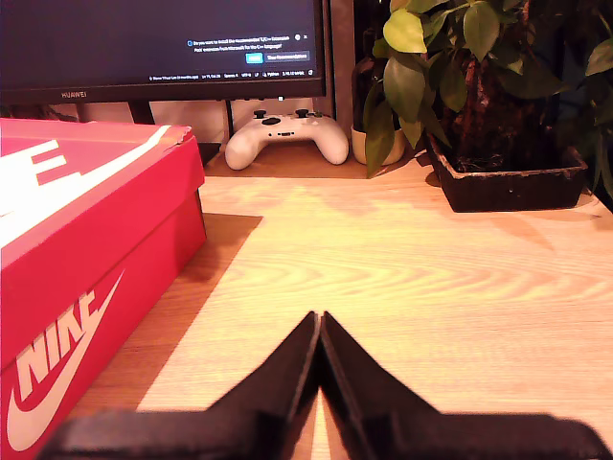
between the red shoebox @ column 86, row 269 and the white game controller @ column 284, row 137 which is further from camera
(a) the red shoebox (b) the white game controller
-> b
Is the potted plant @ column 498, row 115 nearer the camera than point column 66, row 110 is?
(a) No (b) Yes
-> b
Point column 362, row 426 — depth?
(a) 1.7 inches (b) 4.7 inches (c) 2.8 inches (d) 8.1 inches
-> c
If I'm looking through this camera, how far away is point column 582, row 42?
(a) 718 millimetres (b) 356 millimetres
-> b
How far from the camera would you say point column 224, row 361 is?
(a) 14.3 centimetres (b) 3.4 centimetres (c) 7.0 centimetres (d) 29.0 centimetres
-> d
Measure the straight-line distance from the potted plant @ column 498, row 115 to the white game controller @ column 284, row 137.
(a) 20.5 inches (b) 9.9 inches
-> b
